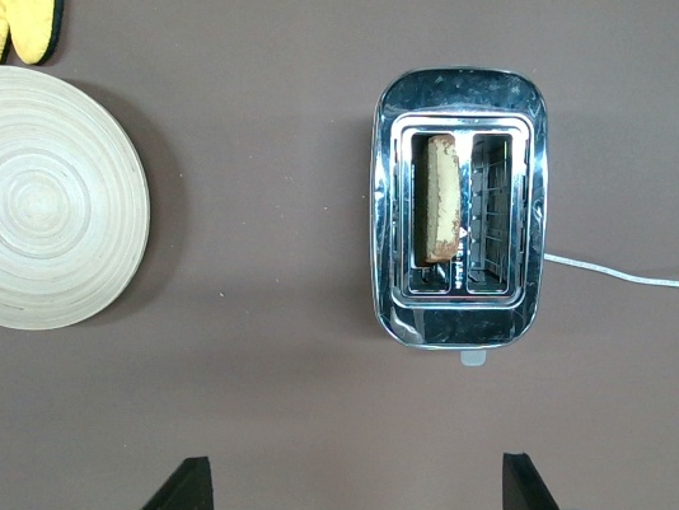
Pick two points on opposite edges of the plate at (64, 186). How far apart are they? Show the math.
Real size ≈ 28.2 cm
Edge pixels: (65, 83), (65, 324)
Size in pixels = 324 − 83 = 241 px
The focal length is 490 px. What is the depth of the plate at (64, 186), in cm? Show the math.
Distance from the camera = focal length × real size / size in pixels = 490 × 28.2 / 241 = 57.3 cm
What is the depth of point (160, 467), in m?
0.658
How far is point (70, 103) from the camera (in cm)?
55.7
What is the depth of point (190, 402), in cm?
64.4
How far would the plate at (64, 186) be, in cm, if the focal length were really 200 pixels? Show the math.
Distance from the camera = focal length × real size / size in pixels = 200 × 28.2 / 241 = 23.4 cm
